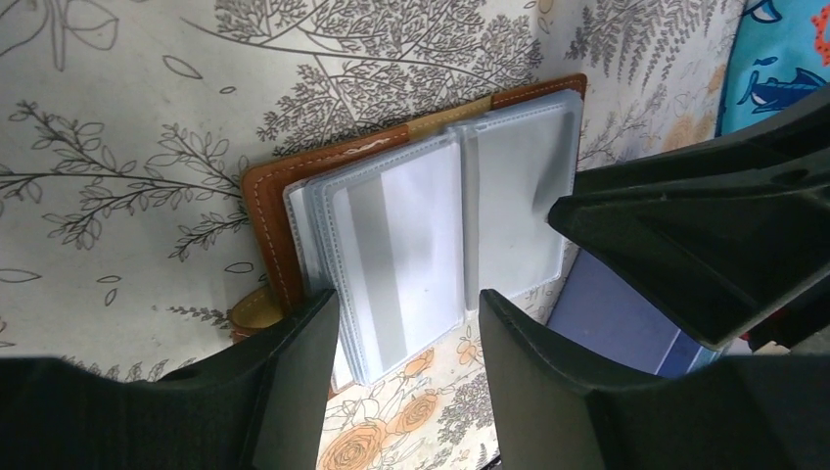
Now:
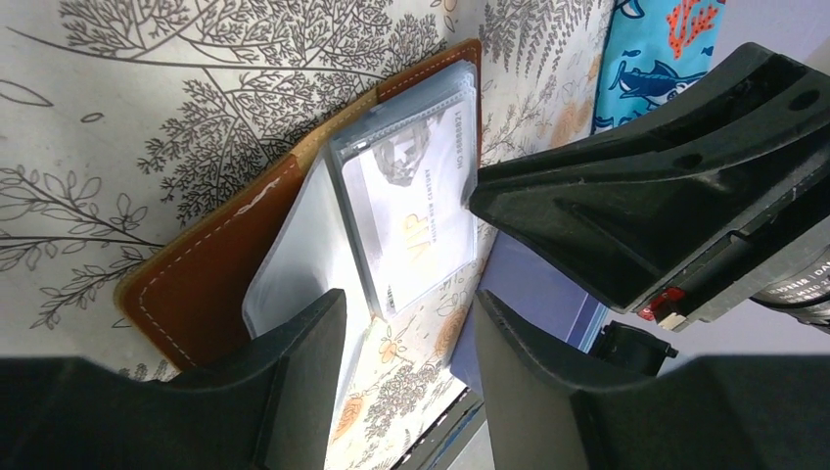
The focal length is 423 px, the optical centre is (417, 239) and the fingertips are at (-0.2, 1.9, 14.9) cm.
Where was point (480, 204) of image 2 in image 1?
[558, 218]
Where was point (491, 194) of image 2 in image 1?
[570, 208]
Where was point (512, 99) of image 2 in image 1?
[612, 106]
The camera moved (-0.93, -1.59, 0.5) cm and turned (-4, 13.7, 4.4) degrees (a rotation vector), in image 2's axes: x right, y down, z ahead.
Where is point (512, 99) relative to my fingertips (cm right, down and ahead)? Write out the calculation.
Match in image 1: (612, 106)
Lens distortion: small
Corrected for the turn = (612, 106) rotated by (4, -13.7, -4.4) degrees = (492, 74)
Disparity in y = 74 - 99 = -25 px
Pixels from centre = 74 - 239 = -165 px
Depth = (focal length * move down - pixels from centre * move ahead) / disparity = (423 * (-1.59) - (-165) * 0.5) / (-25) = (-672.57 - (-82.5)) / (-25) = -590.07 / (-25) = 23.6 cm
Right of the camera = (x - centre x) * depth / focal length = (512 - 417) * 23.6 / 423 = 5.3 cm
Down from the camera = (y - centre y) * depth / focal length = (99 - 239) * 23.6 / 423 = -7.8 cm
Offset = (right, down, depth) - fingertips = (5.3, -7.8, 23.6) - (-0.2, 1.9, 14.9) = (5.5, -9.7, 8.7) cm
Between the fingers? no
